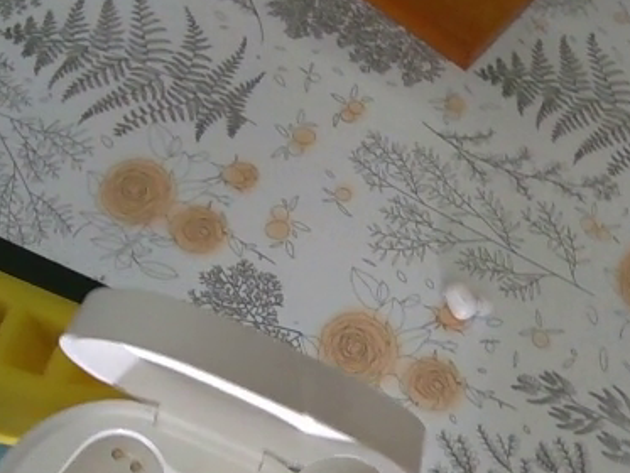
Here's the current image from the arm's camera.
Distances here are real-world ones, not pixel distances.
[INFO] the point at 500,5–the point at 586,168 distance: 11.7 cm
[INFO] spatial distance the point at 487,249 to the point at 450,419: 9.7 cm
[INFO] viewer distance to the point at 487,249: 36.4 cm
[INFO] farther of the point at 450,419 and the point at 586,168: the point at 586,168
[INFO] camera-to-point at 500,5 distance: 41.7 cm
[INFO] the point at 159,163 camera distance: 37.3 cm
